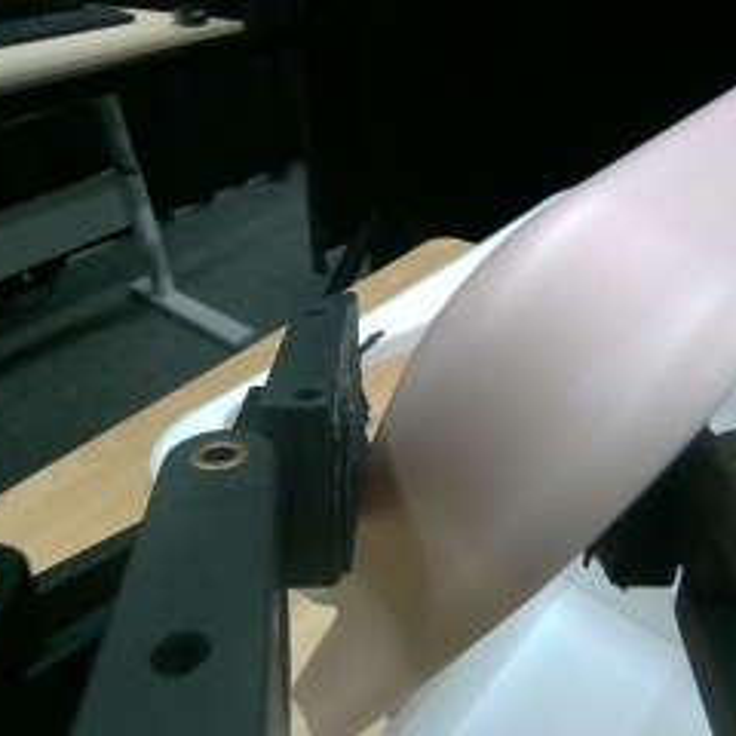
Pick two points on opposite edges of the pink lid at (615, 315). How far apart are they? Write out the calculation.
Real span: about 3.1 cm
Endpoints: (521, 227), (714, 407)
Span in pixels = sqrt((714 - 521)^2 + (407 - 227)^2) = 264 px
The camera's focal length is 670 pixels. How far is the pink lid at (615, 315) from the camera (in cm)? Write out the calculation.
Depth = focal length * real span / span in pixels = 670 * 3.1 / 264 = 7.9 cm
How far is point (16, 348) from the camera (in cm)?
177.0
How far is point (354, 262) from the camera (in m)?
1.579
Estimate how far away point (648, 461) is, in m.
0.073
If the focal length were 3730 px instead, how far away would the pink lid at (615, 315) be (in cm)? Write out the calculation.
Depth = focal length * real span / span in pixels = 3730 * 3.1 / 264 = 43.8 cm
